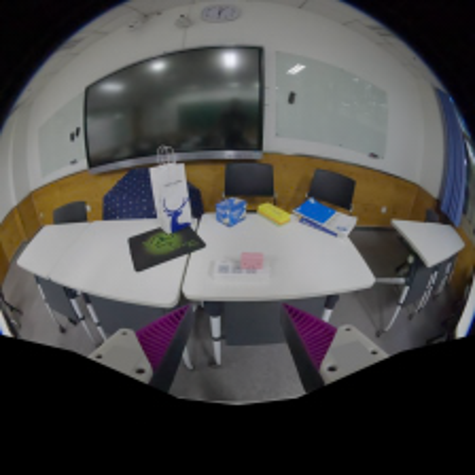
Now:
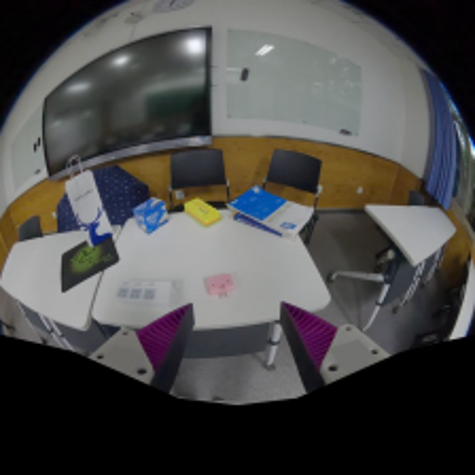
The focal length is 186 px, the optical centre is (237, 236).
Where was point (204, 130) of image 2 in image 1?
[257, 145]
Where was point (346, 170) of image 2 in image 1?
[371, 189]
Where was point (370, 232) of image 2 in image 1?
[390, 246]
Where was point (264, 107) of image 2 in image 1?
[303, 128]
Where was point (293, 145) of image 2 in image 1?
[327, 163]
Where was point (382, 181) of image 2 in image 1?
[402, 199]
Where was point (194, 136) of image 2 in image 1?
[243, 149]
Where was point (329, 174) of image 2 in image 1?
[356, 192]
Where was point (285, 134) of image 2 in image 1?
[320, 153]
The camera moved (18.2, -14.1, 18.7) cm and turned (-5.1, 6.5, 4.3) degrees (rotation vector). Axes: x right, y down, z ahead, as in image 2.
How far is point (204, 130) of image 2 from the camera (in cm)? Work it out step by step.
Same point in image 1: (257, 145)
Lens distortion: too large to triangulate
Estimated depth ≈ 137.8 cm
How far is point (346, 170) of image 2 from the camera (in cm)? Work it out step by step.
Same point in image 1: (371, 189)
Lens distortion: too large to triangulate
Estimated depth ≈ 191.2 cm
